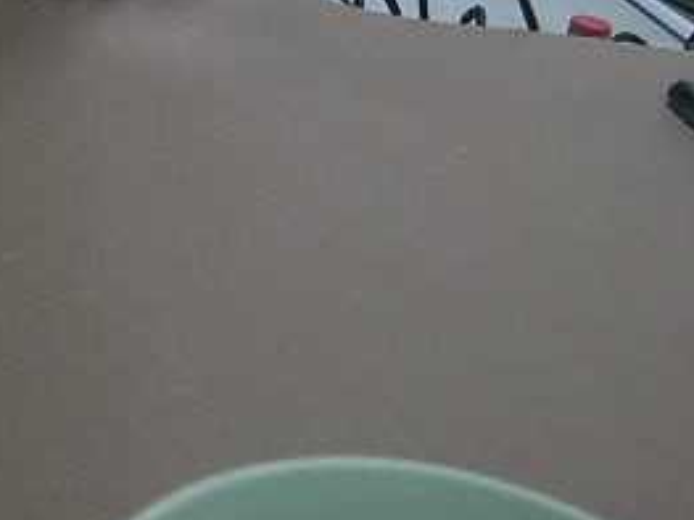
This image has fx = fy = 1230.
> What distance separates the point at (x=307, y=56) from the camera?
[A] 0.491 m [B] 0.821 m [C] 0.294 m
[A]
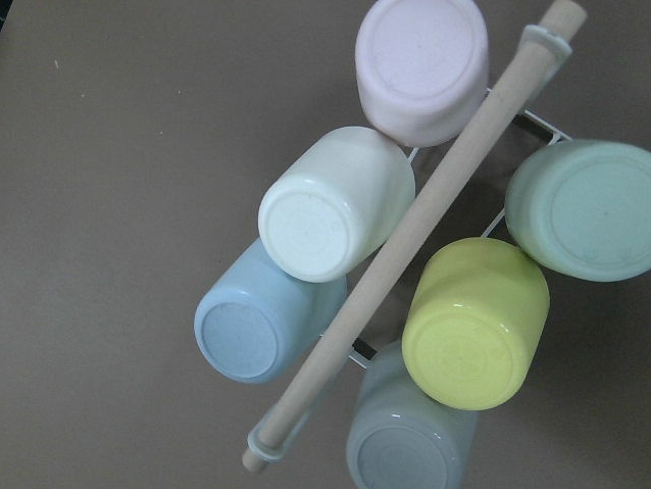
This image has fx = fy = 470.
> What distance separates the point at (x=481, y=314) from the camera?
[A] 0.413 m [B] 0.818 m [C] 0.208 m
[C]
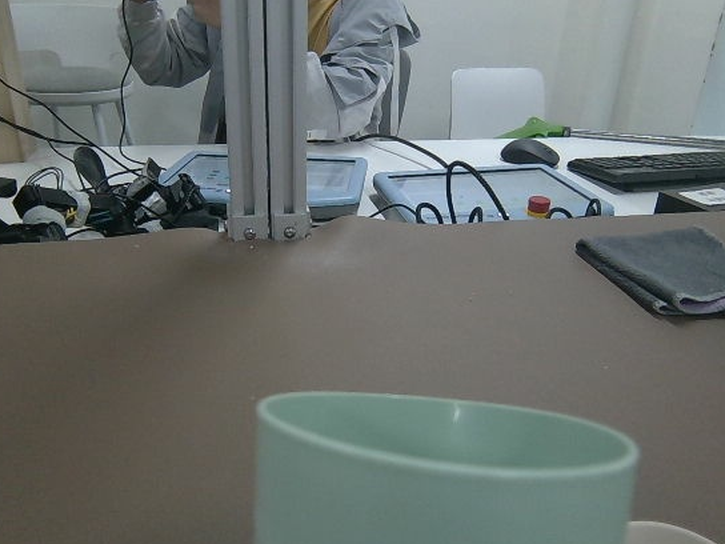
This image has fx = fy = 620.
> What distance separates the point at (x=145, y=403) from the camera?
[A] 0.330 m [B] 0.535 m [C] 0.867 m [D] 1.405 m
[A]
